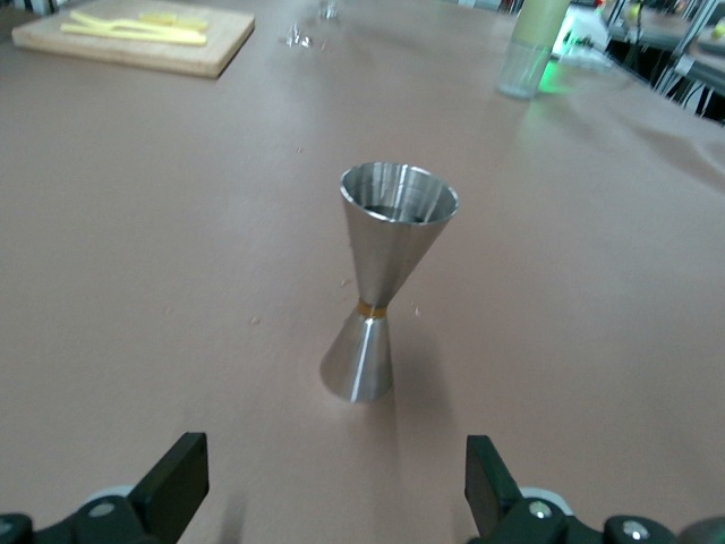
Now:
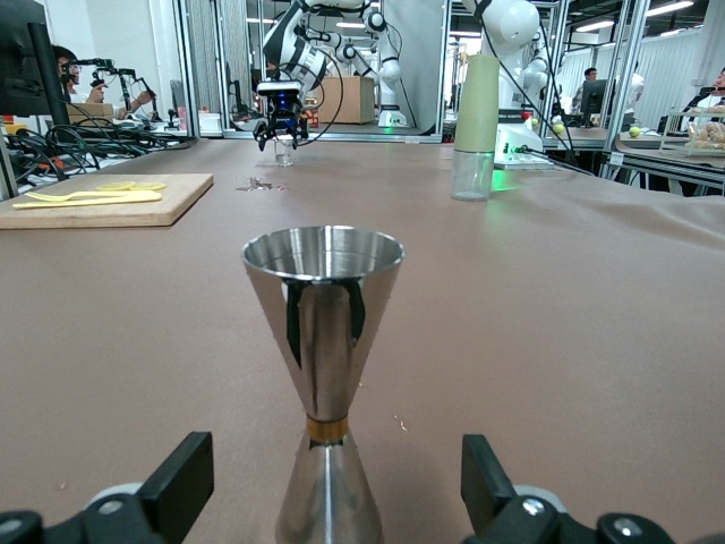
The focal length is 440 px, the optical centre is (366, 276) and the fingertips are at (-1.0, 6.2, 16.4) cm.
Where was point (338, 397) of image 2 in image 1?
[385, 293]
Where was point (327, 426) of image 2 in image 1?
[373, 309]
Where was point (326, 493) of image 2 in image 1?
[362, 351]
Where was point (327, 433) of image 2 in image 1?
[372, 314]
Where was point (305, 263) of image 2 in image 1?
[381, 190]
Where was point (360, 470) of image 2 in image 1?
[388, 342]
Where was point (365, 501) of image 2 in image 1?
[386, 362]
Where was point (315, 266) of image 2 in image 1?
[389, 195]
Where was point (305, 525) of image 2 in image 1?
[343, 368]
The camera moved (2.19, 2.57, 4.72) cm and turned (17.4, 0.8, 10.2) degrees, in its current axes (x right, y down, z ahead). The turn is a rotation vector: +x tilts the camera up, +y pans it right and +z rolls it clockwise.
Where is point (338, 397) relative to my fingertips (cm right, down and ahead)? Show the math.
Same point in image 1: (385, 293)
Lens distortion: small
Corrected for the turn = (385, 293) rotated by (-17.4, -0.8, -10.2) degrees = (395, 429)
Shift in x = 395 − 338 = 57 px
Pixels from centre = 395 − 366 = 29 px
Depth = (focal length × move right − pixels from centre × move ahead) / shift = (440 × 2.19 − 29 × 4.72) / 57 = (963.6 − 136.88) / 57 = 826.72 / 57 = 14.5 cm
Right of the camera = (x − centre x) × depth / focal length = (338 − 366) × 14.5 / 440 = -0.9 cm
Down from the camera = (y − centre y) × depth / focal length = (397 − 276) × 14.5 / 440 = 4.0 cm
Offset = (right, down, depth) − fingertips = (-0.9, 4.0, 14.5) − (-1.0, 6.2, 16.4) = (0.1, -2.2, -1.9) cm
If I closed now, would that point be between the fingertips? no
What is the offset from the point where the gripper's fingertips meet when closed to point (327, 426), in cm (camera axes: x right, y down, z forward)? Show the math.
Same point in image 1: (373, 309)
Lens distortion: small
Corrected for the turn = (373, 309) rotated by (-17.4, -0.8, -10.2) degrees = (386, 449)
Shift in x = 386 − 327 = 59 px
Pixels from centre = 386 − 366 = 20 px
Depth = (focal length × move right − pixels from centre × move ahead) / shift = (440 × 2.19 − 20 × 4.72) / 59 = (963.6 − 94.4) / 59 = 869.2 / 59 = 14.7 cm
Right of the camera = (x − centre x) × depth / focal length = (327 − 366) × 14.7 / 440 = -1.3 cm
Down from the camera = (y − centre y) × depth / focal length = (426 − 276) × 14.7 / 440 = 5.0 cm
Offset = (right, down, depth) − fingertips = (-1.3, 5.0, 14.7) − (-1.0, 6.2, 16.4) = (-0.3, -1.2, -1.7) cm
If I closed now, would that point be between the fingertips? maybe
